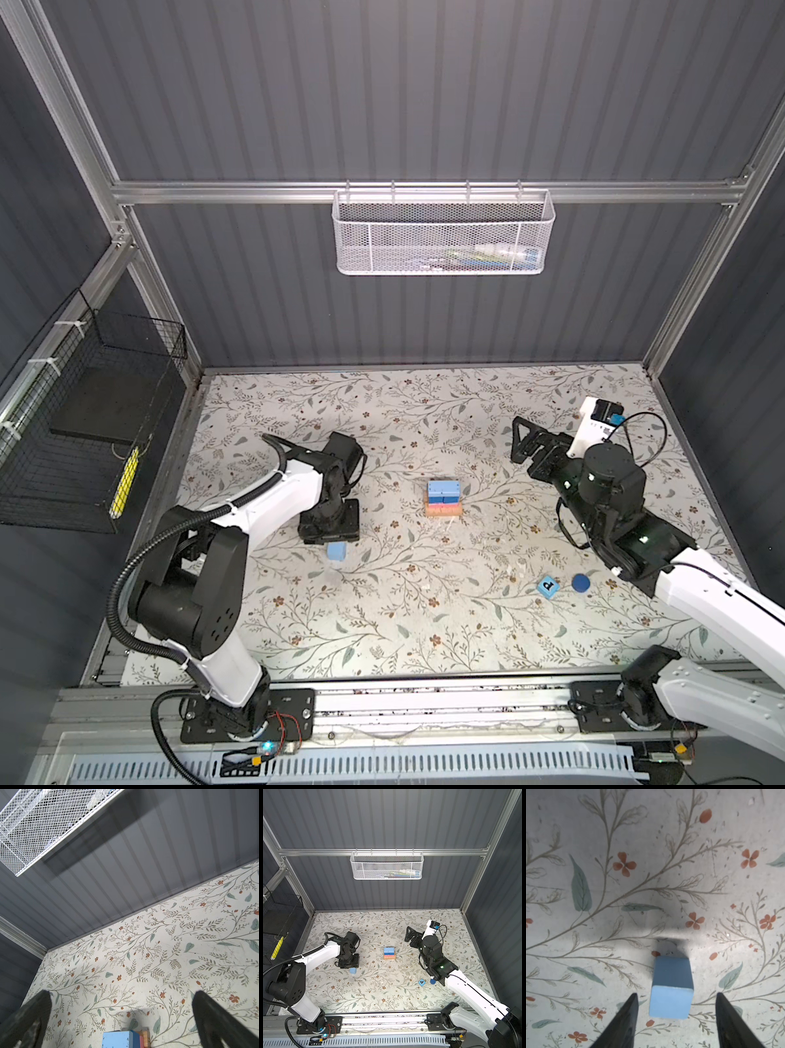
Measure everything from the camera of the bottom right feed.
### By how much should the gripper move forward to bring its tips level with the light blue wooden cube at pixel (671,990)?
0.007 m.

